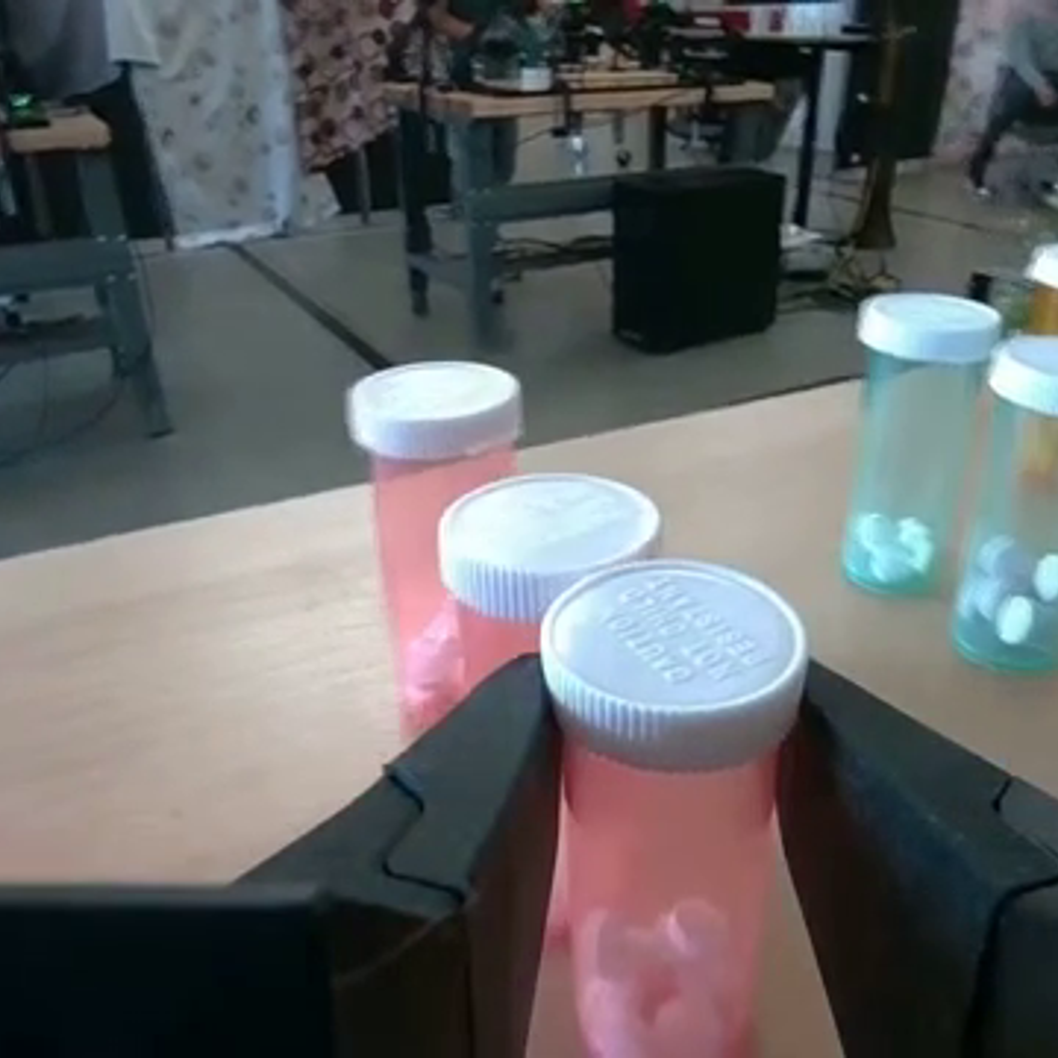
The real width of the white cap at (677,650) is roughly 26 millimetres.
